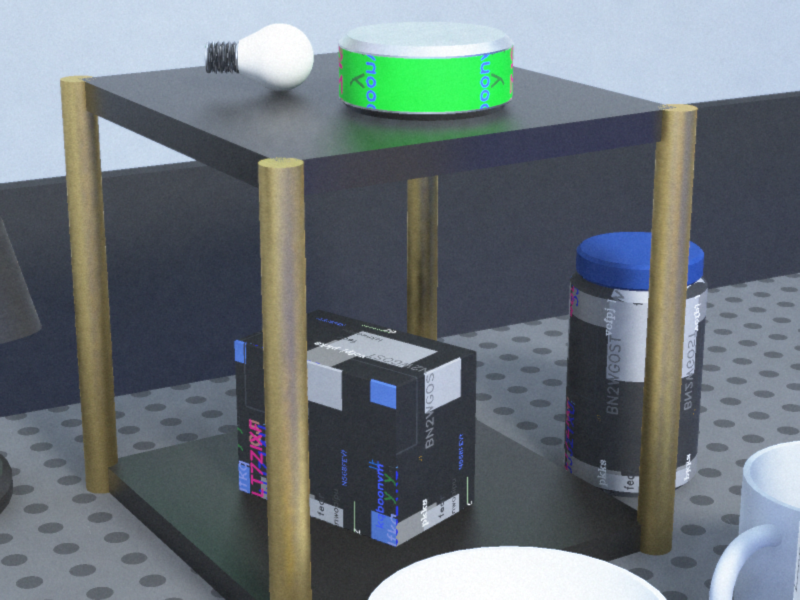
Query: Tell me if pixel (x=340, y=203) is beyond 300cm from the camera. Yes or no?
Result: No.
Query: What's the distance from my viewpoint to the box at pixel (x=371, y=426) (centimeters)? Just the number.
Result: 82.7
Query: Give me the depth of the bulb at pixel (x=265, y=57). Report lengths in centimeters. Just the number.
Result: 81.8
